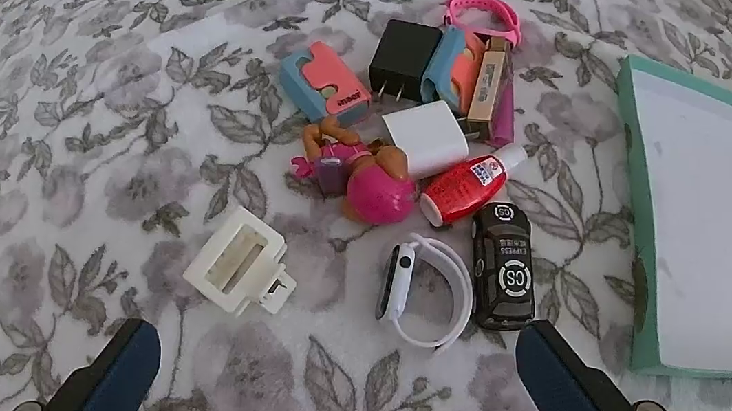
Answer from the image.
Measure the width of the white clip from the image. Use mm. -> About 55 millimeters.
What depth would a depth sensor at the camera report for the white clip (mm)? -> About 223 millimeters.
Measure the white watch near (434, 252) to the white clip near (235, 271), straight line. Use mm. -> About 107 millimeters.
